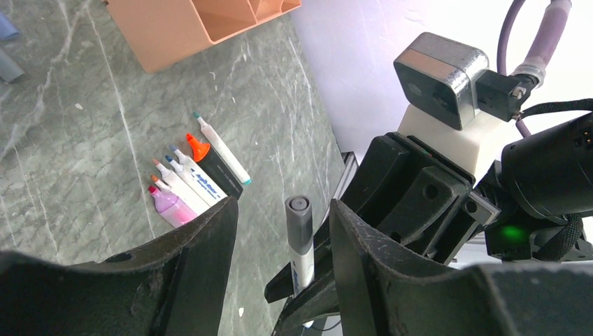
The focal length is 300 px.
Operator: Side offset from my fingertips to the pink highlighter located at (173,210) in m? Roughly is fine. Reply in plain English.
Robot: Should be 0.11m left.
Operator: Estimate how much forward motion is left before the fingertips draw even with the pink highlighter located at (173,210). Give it in m. Roughly is fine. Reply in plain English.
Robot: 0.06m from the fingertips.
Operator: From the camera, how far is the small dark grey pen cap located at (297,204) in m? Roughly is fine. Reply in plain English.
Robot: The depth is 0.13m.
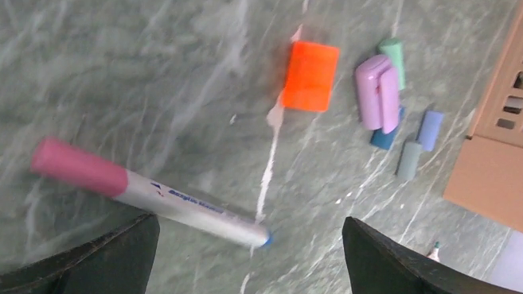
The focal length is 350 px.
Operator: Side offset from my fingertips to the large pink-lilac cap located at (61,162) in m? Roughly is fine. Reply in plain English.
Robot: Should be 0.06m left.
Operator: From the camera, how far is the large pink-lilac cap located at (61,162) in m? Roughly is fine. Reply in plain English.
Robot: The depth is 0.12m.
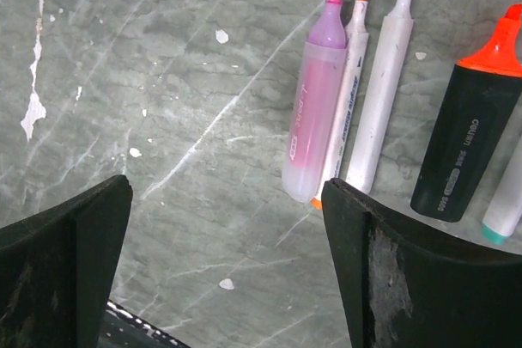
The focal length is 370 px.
Operator: Side offset from my fingertips to the blue cap located at (494,238) in m? Roughly is fine. Reply in plain English.
Robot: Should be 0.13m right.
Operator: From the camera, how far is the blue cap located at (494,238) in m? Roughly is fine. Reply in plain English.
Robot: The depth is 0.17m.
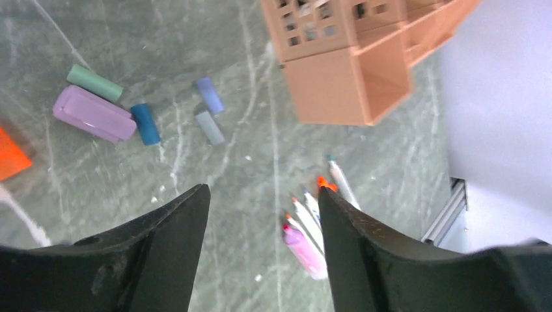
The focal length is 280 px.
Operator: Side offset from my fingertips to the blue cap located at (140,112) in m? Roughly is fine. Reply in plain English.
Robot: Should be 0.09m left.
Operator: From the camera, how far is the blue cap located at (140,112) in m? Roughly is fine. Reply in plain English.
Robot: The depth is 0.20m.
